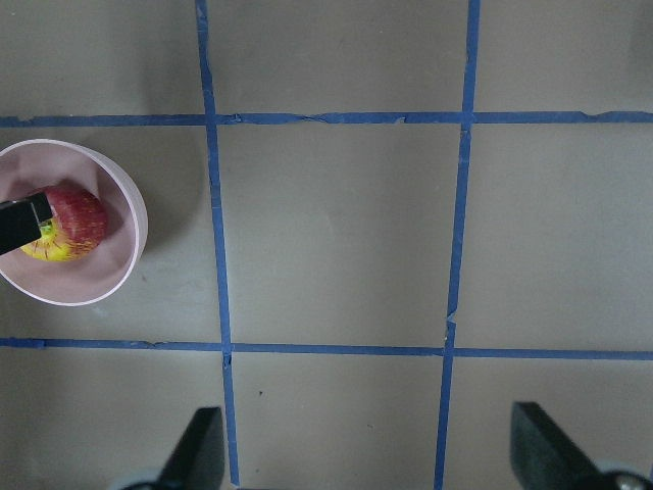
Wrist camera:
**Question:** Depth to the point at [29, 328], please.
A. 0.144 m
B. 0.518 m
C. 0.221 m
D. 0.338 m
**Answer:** B

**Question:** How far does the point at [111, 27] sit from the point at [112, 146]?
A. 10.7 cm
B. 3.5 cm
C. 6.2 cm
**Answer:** A

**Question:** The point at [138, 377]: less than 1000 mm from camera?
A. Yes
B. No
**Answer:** A

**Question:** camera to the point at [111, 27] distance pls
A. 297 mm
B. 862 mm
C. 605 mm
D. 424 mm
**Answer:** D

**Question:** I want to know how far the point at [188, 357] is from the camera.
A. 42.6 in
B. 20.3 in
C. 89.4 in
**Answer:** B

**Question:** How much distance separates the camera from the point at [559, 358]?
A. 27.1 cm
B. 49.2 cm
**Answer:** B

